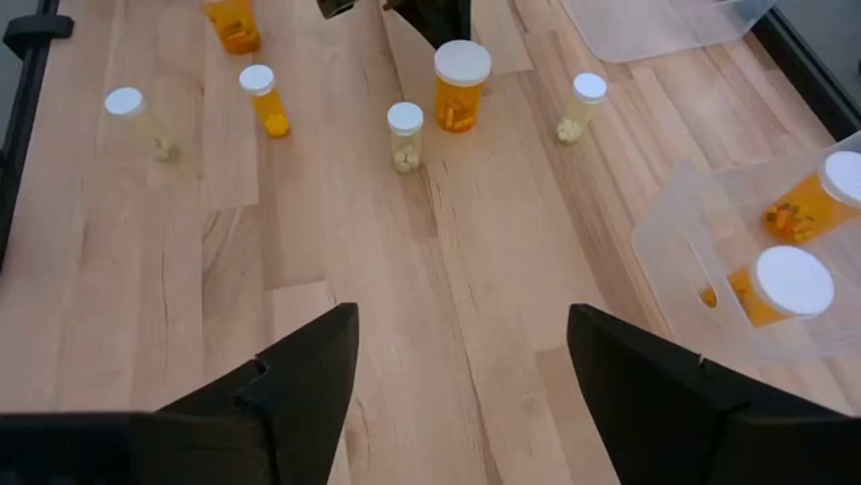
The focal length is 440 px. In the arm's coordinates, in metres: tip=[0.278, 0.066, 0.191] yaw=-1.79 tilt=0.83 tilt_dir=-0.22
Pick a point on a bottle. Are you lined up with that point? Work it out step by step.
Bottle: at (258, 76)
Spot straight below the gripper: (444, 414)
Error right in the image ~ -0.144 m
Error up in the image ~ 0.238 m
Image right, in the arm's axes = (cos(yaw), sin(yaw)) = (cos(-1.79), sin(-1.79)) = (-0.217, -0.976)
Image up, in the arm's axes = (-sin(yaw), cos(yaw)) = (0.976, -0.217)
Move = error right * image right + error up * image up = -0.144 * (-0.217, -0.976) + 0.238 * (0.976, -0.217) = (0.264, 0.089) m
New position = tip + move = (0.278, 0.066) + (0.264, 0.089) = (0.542, 0.155) m
Distance to move = sqrt(0.264**2 + 0.089**2) = 0.279 m
Lined up (within 0.02 m)? 0.279 >= 0.02, so no
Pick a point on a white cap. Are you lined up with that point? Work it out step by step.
White cap: at (462, 59)
Spot straight below the gripper: (444, 414)
Error right in the image ~ 0.015 m
Error up in the image ~ 0.259 m
Image right, in the arm's axes = (cos(yaw), sin(yaw)) = (cos(-1.79), sin(-1.79)) = (-0.217, -0.976)
Image up, in the arm's axes = (-sin(yaw), cos(yaw)) = (0.976, -0.217)
Move = error right * image right + error up * image up = 0.015 * (-0.217, -0.976) + 0.259 * (0.976, -0.217) = (0.250, -0.071) m
New position = tip + move = (0.278, 0.066) + (0.250, -0.071) = (0.528, -0.005) m
Distance to move = sqrt(0.250**2 + (-0.071)**2) = 0.260 m
Lined up (within 0.02 m)? 0.260 >= 0.02, so no
